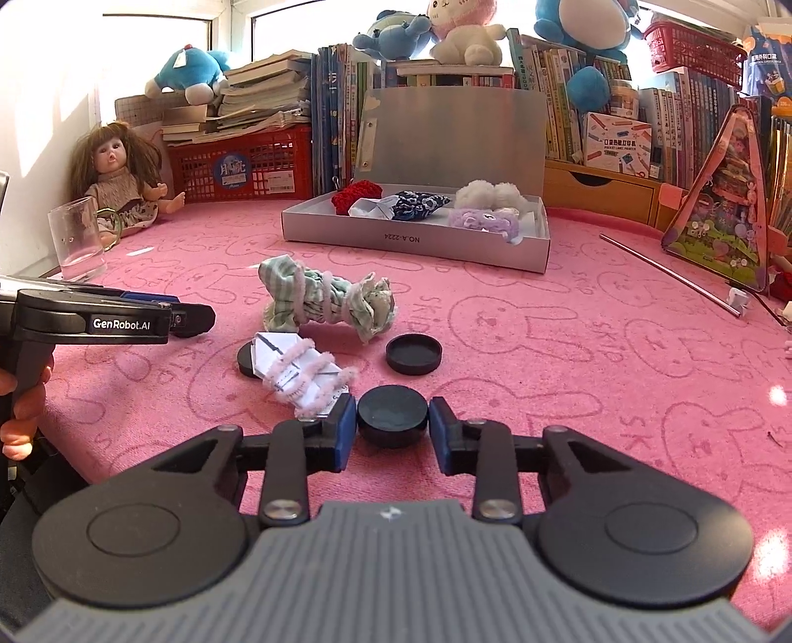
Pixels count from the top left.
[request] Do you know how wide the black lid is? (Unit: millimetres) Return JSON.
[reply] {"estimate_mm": 34}
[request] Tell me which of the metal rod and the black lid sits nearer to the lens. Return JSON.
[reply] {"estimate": "black lid"}
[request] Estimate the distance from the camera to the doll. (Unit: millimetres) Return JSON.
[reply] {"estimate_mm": 501}
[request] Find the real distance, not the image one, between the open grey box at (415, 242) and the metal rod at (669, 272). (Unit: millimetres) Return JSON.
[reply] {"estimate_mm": 308}
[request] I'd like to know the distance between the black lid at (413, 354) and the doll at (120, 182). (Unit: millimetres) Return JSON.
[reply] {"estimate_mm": 634}
